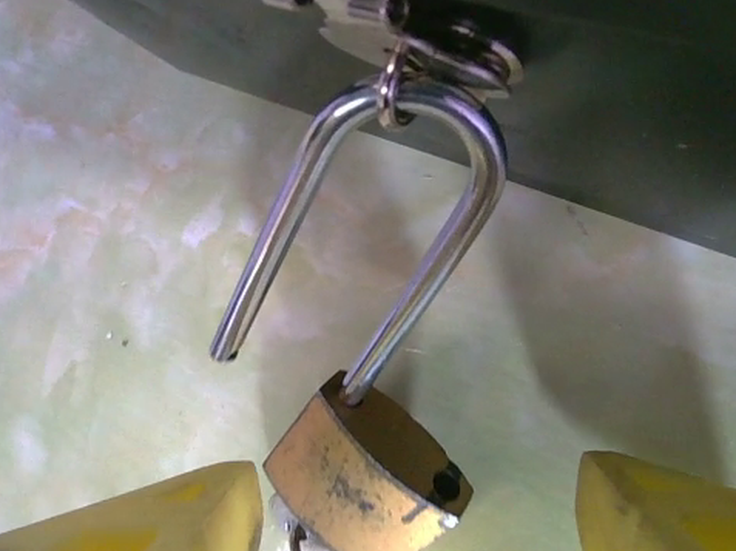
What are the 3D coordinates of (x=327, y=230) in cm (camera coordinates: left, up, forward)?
(0.9, 1.0, 13.4)

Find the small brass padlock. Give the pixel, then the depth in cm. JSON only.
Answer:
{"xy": [368, 473], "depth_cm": 9.2}

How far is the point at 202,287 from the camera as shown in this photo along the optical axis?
14.9 centimetres

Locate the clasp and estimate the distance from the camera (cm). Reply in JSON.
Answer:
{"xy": [442, 53], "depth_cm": 6.0}

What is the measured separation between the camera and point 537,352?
107mm

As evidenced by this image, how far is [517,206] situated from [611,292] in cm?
2.4

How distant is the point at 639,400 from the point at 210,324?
96mm

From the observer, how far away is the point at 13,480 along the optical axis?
0.169m

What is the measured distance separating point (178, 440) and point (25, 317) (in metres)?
0.071

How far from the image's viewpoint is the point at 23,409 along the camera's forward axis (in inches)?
6.81

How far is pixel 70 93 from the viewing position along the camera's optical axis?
0.629 feet

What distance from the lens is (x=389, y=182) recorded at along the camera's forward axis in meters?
0.128

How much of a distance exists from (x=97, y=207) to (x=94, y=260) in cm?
1.5

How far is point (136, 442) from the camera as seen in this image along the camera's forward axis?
0.150 m

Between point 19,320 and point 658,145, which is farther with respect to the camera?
point 19,320

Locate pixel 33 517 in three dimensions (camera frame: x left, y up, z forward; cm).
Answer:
(8.6, -6.3, 16.3)

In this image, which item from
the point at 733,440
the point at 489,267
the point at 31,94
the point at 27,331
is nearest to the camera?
the point at 733,440

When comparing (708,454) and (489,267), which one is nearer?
(708,454)

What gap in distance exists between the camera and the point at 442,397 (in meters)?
0.114
